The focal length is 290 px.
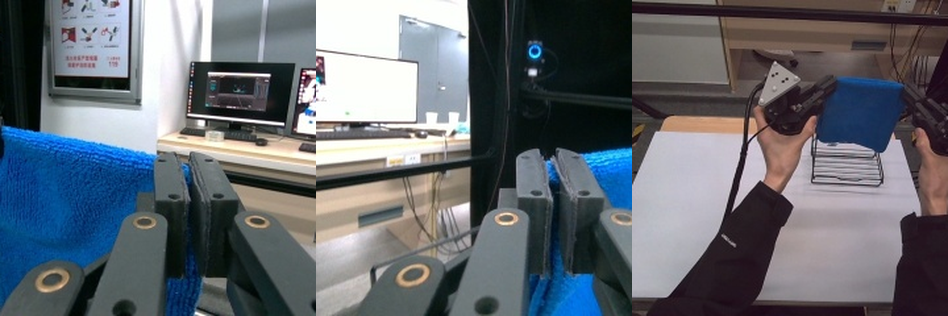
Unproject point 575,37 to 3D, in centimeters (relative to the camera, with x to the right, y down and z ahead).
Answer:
(43.7, -51.9, 117.4)

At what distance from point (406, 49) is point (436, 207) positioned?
3.352 m

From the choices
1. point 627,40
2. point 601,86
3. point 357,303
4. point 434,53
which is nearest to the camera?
point 627,40

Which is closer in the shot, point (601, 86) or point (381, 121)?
point (601, 86)

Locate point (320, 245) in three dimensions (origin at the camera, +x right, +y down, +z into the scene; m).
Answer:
(-0.929, 0.539, 1.916)

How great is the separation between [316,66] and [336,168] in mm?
555

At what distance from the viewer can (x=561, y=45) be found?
1237 millimetres

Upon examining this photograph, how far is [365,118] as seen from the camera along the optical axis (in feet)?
5.398

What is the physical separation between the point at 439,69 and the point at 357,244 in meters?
3.448

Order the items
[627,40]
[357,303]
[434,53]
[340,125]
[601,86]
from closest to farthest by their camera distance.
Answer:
[627,40] → [601,86] → [357,303] → [340,125] → [434,53]

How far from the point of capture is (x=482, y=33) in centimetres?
122.6

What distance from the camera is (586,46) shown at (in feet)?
3.735

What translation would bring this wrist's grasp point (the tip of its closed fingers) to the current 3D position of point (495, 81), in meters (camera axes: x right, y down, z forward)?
(0.076, -0.363, 1.209)

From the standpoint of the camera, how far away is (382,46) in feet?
12.246

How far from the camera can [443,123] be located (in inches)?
84.27

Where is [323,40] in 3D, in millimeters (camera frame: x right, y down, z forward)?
(-1546, -1229, 3243)

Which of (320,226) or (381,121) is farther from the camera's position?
(381,121)

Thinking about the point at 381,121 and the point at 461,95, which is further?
the point at 461,95

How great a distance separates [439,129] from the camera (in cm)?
185.1

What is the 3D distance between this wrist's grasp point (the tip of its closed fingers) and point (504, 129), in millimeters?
1248

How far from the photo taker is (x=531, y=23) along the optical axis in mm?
1300

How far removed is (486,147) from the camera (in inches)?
55.51

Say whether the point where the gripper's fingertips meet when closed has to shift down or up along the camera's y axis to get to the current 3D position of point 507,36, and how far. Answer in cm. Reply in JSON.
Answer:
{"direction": "up", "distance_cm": 53.8}

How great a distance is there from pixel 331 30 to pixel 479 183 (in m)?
2.791

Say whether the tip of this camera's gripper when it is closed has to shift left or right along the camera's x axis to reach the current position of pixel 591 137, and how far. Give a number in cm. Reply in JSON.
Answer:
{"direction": "right", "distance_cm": 48.1}

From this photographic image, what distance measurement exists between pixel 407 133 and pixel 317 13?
2347mm

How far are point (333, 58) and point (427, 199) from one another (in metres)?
0.834
